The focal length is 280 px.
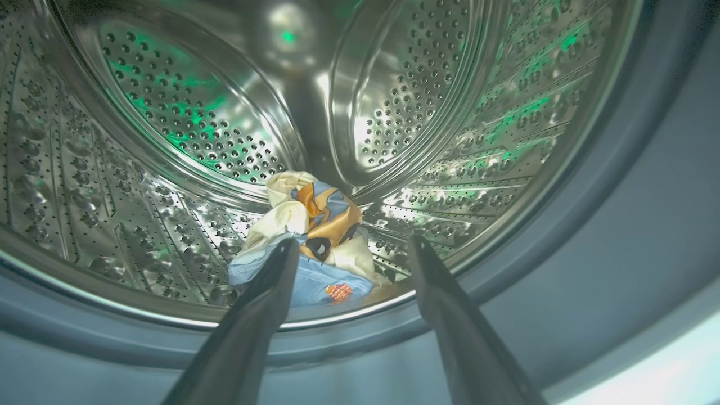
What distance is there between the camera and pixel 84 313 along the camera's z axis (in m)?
0.154

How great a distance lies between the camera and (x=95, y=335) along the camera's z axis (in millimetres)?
151

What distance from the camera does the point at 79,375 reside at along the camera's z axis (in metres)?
0.130

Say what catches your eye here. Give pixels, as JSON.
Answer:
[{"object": "drum", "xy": [169, 113]}, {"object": "grey-blue gasket", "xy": [619, 225]}]
